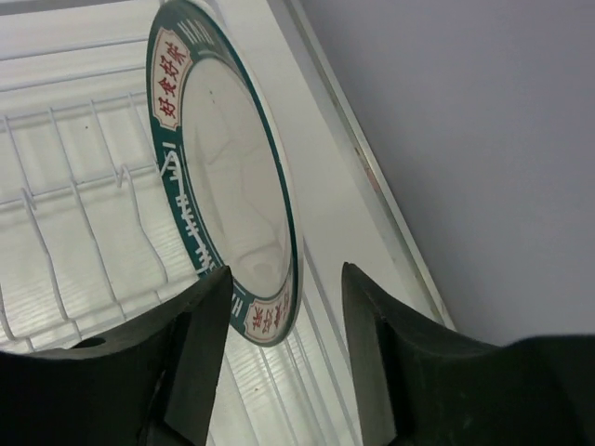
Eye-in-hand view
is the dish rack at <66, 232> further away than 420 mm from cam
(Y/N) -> N
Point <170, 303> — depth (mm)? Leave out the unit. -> 103
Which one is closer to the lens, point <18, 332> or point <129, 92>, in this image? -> point <18, 332>
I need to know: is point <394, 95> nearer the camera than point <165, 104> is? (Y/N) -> N
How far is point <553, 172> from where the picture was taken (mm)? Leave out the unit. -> 266
